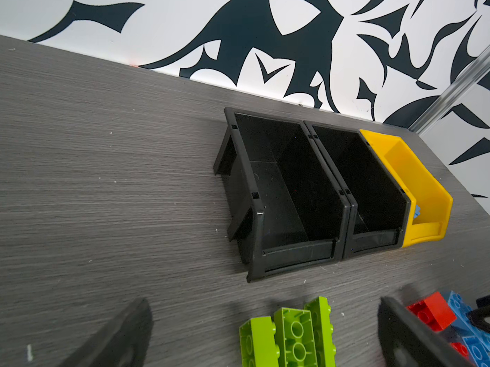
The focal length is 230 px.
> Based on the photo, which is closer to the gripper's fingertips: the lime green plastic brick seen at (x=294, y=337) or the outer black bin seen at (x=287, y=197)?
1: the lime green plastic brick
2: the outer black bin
1
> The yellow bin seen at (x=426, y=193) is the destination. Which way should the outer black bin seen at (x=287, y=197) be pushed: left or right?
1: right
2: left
1
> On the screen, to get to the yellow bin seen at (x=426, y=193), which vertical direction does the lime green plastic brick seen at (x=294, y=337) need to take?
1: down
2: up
2
